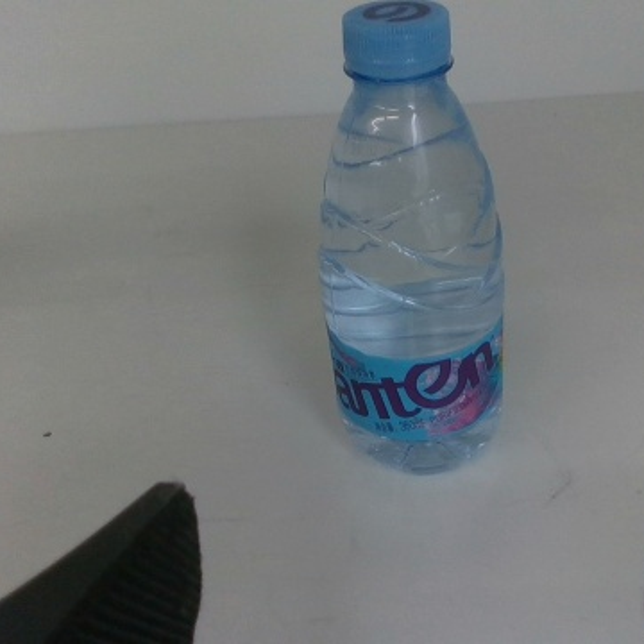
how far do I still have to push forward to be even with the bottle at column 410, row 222 15cm
